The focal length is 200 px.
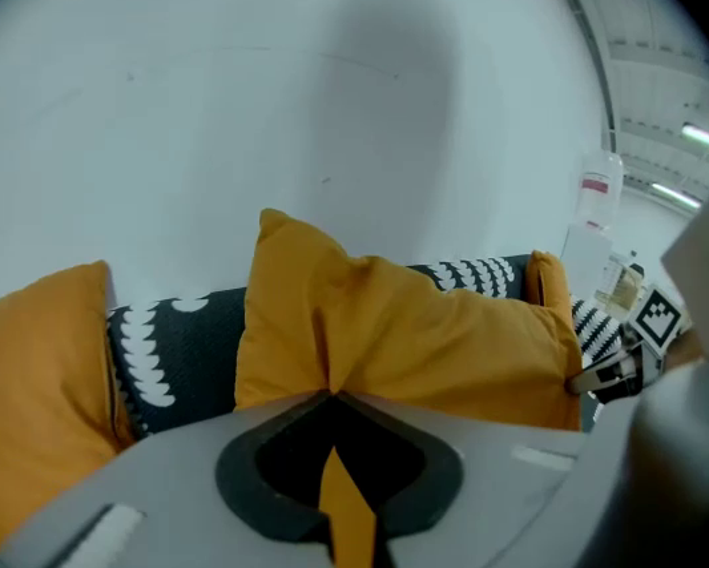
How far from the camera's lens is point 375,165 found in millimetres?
269

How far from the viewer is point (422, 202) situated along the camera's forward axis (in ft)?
1.086

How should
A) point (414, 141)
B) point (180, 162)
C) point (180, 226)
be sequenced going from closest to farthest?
point (180, 162)
point (180, 226)
point (414, 141)

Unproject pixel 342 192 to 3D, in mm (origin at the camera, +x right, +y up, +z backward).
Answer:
(-15, 126, -263)

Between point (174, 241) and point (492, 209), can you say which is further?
point (492, 209)

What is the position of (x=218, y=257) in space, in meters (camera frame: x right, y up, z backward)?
(-0.171, 0.036, -0.221)

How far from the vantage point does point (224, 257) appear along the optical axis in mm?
225

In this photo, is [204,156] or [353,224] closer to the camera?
[204,156]

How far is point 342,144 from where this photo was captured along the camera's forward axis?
23.6 cm

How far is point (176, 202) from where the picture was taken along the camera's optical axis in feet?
0.562

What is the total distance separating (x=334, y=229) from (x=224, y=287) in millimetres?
174

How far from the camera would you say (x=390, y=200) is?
30.2cm

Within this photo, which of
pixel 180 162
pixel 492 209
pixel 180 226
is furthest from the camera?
pixel 492 209

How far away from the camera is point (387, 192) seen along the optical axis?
0.295 m

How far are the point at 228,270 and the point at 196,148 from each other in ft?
0.504

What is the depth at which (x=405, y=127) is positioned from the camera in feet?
0.857

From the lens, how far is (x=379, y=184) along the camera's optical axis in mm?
283

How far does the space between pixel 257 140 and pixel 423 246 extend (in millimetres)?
314

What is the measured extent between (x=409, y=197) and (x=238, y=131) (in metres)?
0.258

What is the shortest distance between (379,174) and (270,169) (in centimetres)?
15.2

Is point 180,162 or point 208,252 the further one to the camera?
point 208,252

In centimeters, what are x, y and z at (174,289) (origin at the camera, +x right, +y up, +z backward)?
(-23.3, -0.3, -20.4)

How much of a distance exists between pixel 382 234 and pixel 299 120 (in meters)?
0.199
